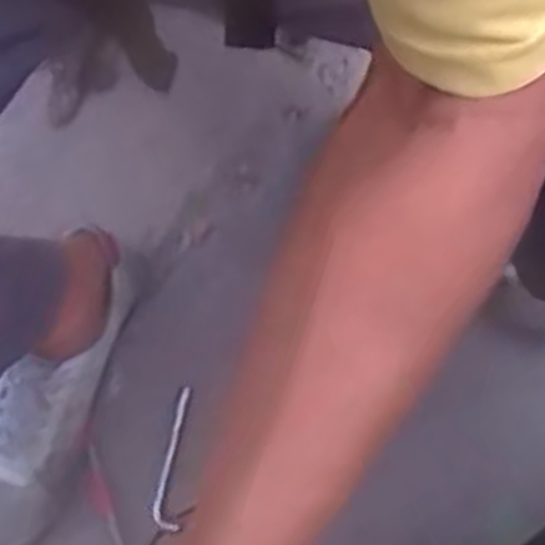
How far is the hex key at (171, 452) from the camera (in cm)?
82.3
